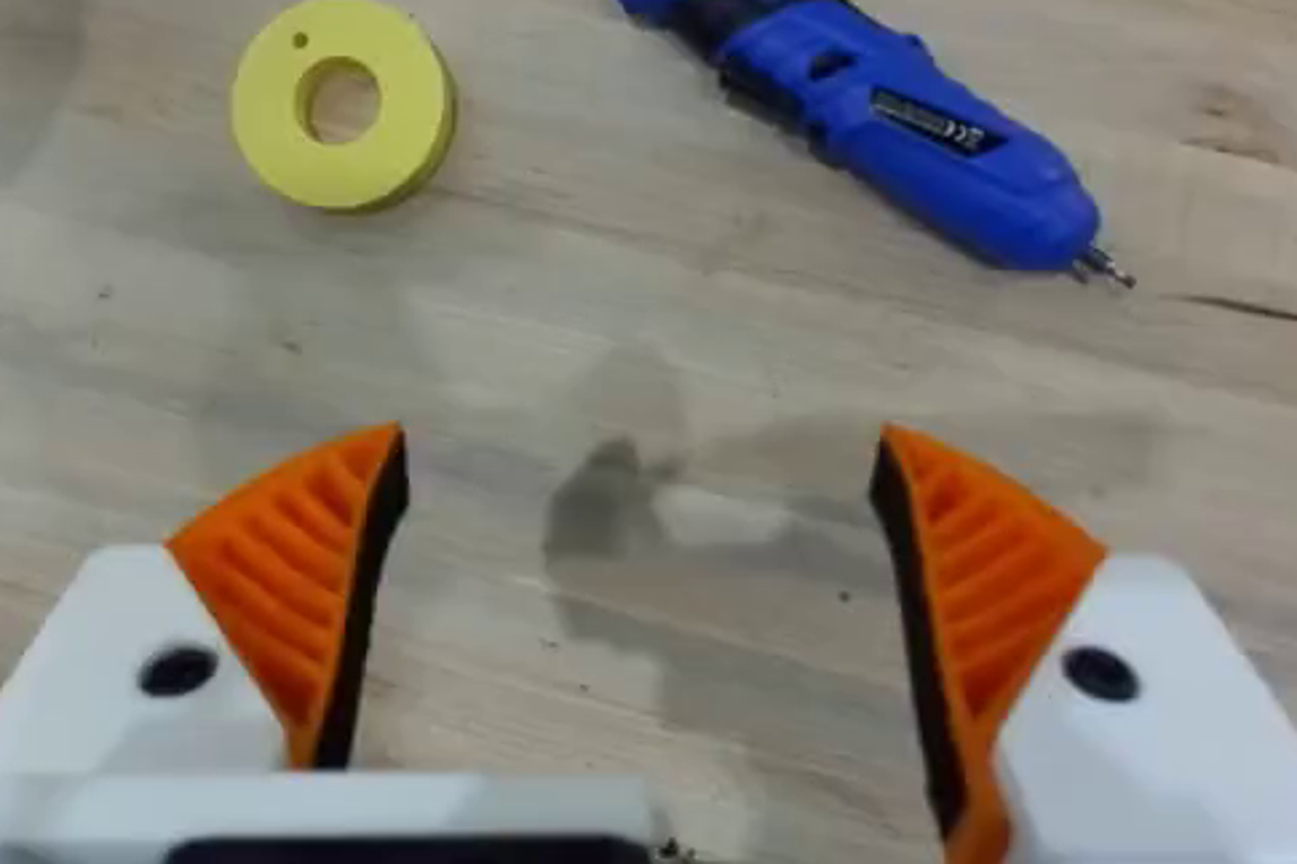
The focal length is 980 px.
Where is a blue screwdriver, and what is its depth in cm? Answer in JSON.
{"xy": [857, 102], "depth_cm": 36.5}
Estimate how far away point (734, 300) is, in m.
0.405
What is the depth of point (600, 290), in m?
0.409
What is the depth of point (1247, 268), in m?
0.391
